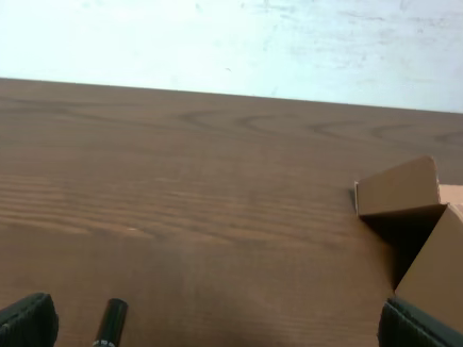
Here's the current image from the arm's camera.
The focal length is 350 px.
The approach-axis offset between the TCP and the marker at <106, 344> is 9.1 centimeters.
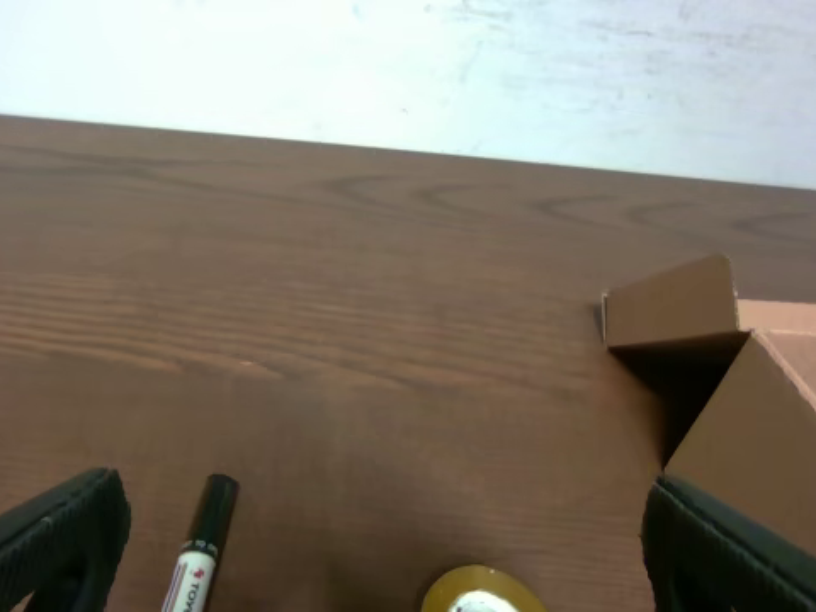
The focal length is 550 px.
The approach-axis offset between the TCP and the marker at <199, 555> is 8.8 centimeters.
